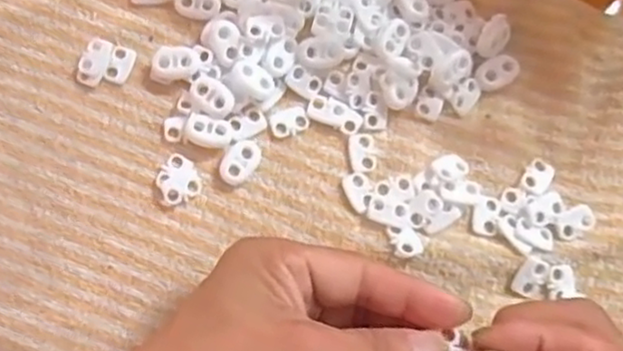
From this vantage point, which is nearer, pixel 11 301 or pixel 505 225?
pixel 11 301

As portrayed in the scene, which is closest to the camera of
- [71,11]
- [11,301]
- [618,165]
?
[11,301]

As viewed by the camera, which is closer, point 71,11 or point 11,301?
point 11,301

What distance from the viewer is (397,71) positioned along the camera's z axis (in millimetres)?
340

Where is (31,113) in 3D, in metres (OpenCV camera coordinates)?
(-0.132, -0.029, 0.310)

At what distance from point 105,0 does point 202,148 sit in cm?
8.9

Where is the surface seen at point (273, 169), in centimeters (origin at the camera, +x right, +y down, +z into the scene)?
(-1.8, -0.3, 32.9)

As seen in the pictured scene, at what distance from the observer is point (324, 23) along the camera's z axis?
0.34m

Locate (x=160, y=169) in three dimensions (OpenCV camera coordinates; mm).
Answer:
(-70, -3, 314)

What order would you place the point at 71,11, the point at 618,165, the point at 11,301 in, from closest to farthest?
the point at 11,301 → the point at 71,11 → the point at 618,165

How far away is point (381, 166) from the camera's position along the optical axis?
33.8 centimetres

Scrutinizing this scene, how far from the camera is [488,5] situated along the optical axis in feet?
1.19

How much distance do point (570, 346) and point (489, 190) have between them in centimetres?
9.4

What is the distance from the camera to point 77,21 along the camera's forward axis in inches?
12.71

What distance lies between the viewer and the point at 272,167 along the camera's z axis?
1.079ft

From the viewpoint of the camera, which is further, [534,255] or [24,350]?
[534,255]

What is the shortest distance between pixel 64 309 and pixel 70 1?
0.484 ft

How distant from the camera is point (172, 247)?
1.028 ft

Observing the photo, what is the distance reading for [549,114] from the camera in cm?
35.9

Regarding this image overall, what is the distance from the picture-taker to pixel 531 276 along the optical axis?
0.34 meters

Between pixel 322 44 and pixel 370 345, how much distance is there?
145 mm

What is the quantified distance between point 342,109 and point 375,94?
1.8cm
